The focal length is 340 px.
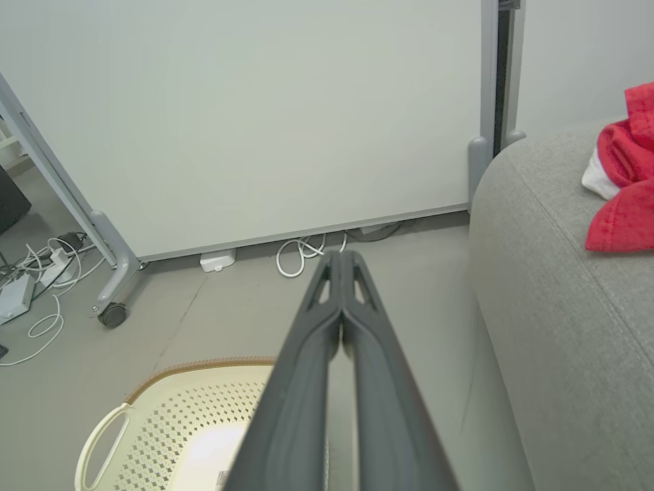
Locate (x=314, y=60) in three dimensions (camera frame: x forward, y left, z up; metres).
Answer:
(0.631, 0.025, 0.352)

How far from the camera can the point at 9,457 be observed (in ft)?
2.113

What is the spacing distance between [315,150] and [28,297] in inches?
42.59

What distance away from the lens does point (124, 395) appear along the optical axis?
2.285 ft

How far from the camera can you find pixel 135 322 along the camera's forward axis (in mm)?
873

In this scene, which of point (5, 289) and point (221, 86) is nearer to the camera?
point (221, 86)

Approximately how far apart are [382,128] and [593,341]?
0.580 m

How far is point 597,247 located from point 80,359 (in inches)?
40.36

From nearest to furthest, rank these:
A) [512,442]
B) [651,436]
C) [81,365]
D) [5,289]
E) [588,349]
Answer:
[651,436] < [588,349] < [512,442] < [81,365] < [5,289]

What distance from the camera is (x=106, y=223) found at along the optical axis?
0.903 meters

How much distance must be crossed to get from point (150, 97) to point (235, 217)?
318mm

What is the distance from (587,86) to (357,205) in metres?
0.530

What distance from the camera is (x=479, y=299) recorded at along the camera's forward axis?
0.491 meters

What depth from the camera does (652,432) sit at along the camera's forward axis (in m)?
0.166

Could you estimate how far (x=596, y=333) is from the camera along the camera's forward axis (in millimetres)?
219

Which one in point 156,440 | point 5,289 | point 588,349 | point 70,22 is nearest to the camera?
point 588,349

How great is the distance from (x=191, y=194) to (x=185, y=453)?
557 millimetres

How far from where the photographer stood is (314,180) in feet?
2.577

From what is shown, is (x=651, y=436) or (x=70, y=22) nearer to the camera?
(x=651, y=436)

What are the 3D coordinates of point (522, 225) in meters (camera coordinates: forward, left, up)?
(0.336, -0.203, 0.021)

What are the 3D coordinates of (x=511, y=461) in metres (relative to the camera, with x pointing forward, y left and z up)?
(0.435, -0.252, -0.296)

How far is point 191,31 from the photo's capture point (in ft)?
2.020

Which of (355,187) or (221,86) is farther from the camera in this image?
(355,187)
